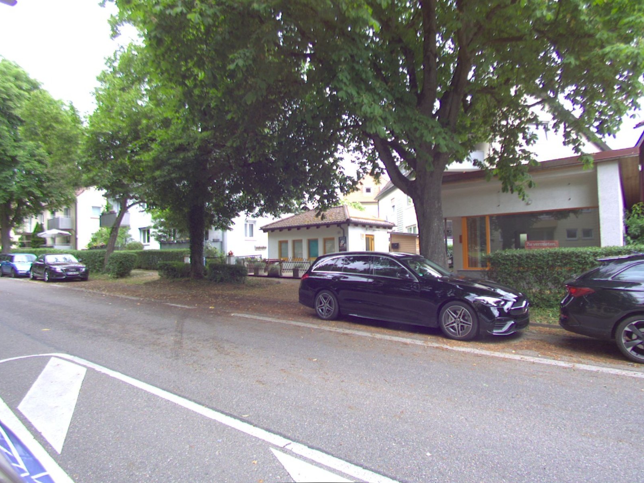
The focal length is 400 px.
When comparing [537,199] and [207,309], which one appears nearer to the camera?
[207,309]

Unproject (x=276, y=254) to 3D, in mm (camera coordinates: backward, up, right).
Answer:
(-24299, -798, -2754)

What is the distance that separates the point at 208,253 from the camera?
26297 millimetres

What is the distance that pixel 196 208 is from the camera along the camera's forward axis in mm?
16704

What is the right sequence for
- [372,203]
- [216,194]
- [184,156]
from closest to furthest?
[184,156], [216,194], [372,203]

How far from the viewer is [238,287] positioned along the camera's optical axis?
15097mm

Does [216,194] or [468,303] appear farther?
[216,194]

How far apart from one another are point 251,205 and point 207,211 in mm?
2140

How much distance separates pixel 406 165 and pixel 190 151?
6587 millimetres

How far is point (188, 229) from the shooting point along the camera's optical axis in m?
16.6

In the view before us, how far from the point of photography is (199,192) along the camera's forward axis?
49.2 ft

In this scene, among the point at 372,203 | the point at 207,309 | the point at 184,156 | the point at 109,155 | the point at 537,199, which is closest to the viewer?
the point at 207,309

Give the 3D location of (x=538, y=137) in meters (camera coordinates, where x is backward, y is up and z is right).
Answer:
(-9.16, 2.31, 4.97)

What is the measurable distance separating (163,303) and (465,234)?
10.5m

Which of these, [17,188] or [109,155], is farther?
[17,188]

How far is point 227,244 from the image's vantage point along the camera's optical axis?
2719 cm

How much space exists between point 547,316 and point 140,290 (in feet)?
44.8

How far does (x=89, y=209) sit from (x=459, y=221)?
41546 millimetres

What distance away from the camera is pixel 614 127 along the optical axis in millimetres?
7041

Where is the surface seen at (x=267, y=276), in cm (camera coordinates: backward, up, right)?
(-2070, -176, -283)

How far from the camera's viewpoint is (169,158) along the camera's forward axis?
12.3m

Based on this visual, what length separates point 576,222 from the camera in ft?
54.6

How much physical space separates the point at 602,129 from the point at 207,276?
1519cm
